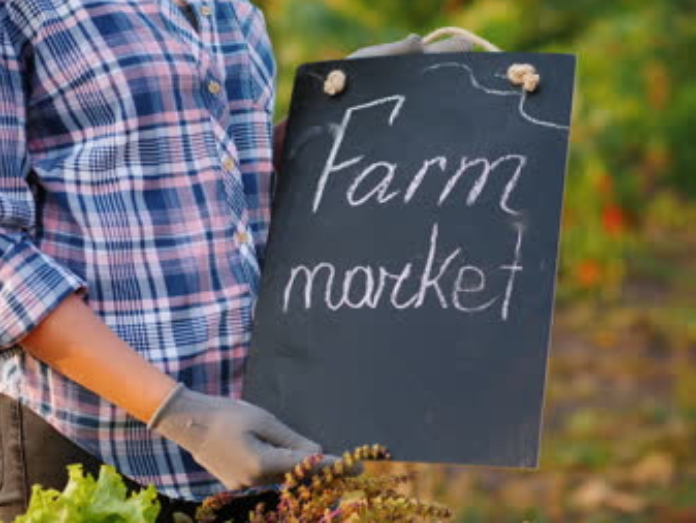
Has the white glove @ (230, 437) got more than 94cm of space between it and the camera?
yes
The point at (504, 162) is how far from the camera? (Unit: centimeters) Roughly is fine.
214cm
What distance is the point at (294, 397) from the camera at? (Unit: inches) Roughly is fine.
83in
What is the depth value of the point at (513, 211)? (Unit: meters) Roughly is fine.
2.11m
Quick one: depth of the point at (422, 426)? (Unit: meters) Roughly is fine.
2.05m
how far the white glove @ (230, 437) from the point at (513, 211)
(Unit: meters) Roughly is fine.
0.39m
